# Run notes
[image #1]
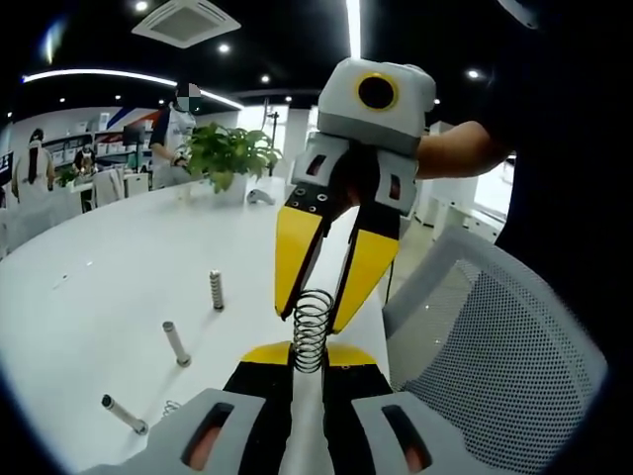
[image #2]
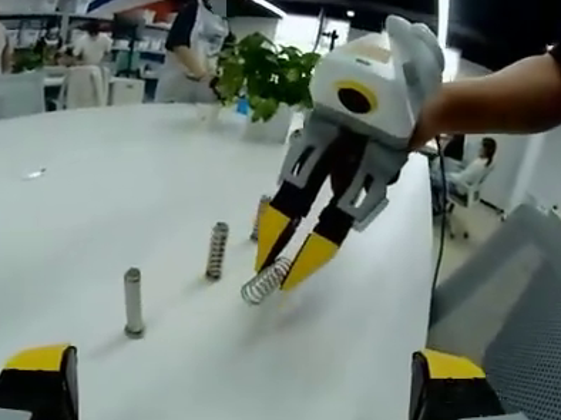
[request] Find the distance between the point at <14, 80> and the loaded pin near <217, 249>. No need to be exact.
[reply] 1207 mm
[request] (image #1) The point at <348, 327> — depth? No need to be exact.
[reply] Somewhere near 258 mm.
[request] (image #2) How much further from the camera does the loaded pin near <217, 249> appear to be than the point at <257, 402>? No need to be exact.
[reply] About 91 mm further away.
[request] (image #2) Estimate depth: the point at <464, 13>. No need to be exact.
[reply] Somewhere near 2840 mm.
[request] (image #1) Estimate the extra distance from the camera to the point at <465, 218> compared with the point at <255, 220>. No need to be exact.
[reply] Estimated 1983 mm.
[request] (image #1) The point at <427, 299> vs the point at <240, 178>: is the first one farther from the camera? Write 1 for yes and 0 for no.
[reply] 0
